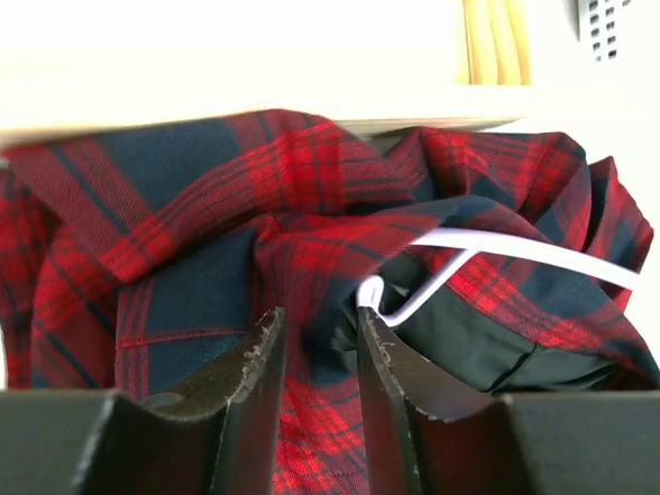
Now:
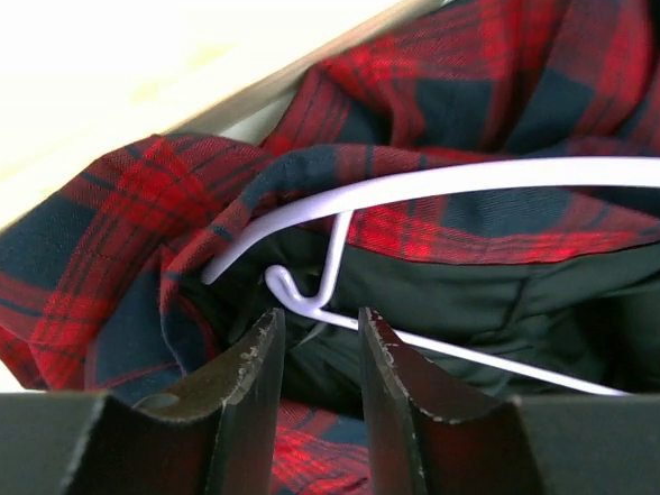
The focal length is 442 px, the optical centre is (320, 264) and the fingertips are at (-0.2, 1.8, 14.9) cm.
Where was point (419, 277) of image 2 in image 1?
[473, 325]
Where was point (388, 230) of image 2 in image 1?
[477, 279]
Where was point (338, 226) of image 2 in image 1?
[455, 260]
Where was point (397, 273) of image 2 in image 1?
[462, 316]
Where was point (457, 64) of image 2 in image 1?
[502, 177]
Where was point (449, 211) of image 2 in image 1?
[529, 279]
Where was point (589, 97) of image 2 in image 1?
[562, 238]
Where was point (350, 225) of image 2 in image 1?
[463, 263]
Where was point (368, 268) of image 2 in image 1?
[443, 305]
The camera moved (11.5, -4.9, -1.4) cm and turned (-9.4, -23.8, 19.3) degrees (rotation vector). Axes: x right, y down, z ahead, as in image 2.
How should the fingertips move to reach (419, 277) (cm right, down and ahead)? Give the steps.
In image 1: (473, 325)
Lens distortion: small
Without the rotation = (473, 325) rotated by (9.4, 23.8, -19.3) degrees = (730, 152)
Parallax in x = 730 − 419 = 311 px
Pixels from centre = 730 − 320 = 410 px
Depth = (focal length × move right − pixels from centre × move ahead) ÷ parallax = (442 × 11.5 − 410 × (-1.4)) ÷ 311 = (5083 − (-574)) ÷ 311 = 5657 ÷ 311 = 18.2 cm
Right of the camera = (x − centre x) × depth ÷ focal length = (419 − 320) × 18.2 ÷ 442 = 4.1 cm
Down from the camera = (y − centre y) × depth ÷ focal length = (277 − 264) × 18.2 ÷ 442 = 0.5 cm
Offset = (right, down, depth) − fingertips = (4.1, 0.5, 18.2) − (-0.2, 1.8, 14.9) = (4.3, -1.3, 3.3) cm
Between the fingers? no
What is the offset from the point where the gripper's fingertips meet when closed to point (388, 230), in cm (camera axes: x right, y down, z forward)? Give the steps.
In image 1: (477, 279)
Lens distortion: small
Without the rotation = (477, 279) rotated by (9.4, 23.8, -19.3) degrees = (720, 92)
Parallax in x = 720 − 388 = 332 px
Pixels from centre = 720 − 320 = 400 px
Depth = (focal length × move right − pixels from centre × move ahead) ÷ parallax = (442 × 11.5 − 400 × (-1.4)) ÷ 332 = (5083 − (-560)) ÷ 332 = 5643 ÷ 332 = 17.0 cm
Right of the camera = (x − centre x) × depth ÷ focal length = (388 − 320) × 17.0 ÷ 442 = 2.6 cm
Down from the camera = (y − centre y) × depth ÷ focal length = (230 − 264) × 17.0 ÷ 442 = -1.3 cm
Offset = (right, down, depth) − fingertips = (2.6, -1.3, 17.0) − (-0.2, 1.8, 14.9) = (2.8, -3.1, 2.1) cm
Between the fingers? no
